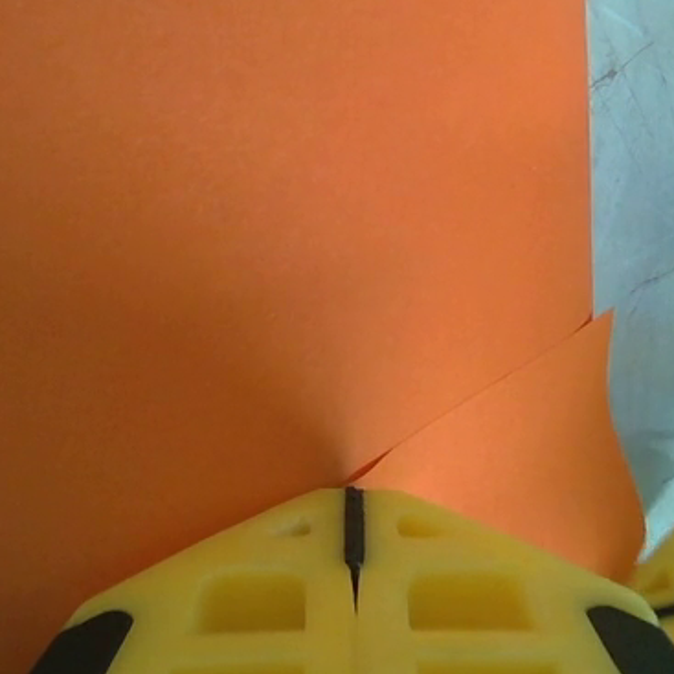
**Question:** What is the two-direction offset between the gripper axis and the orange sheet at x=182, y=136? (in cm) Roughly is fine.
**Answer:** 2 centimetres left, 5 centimetres up

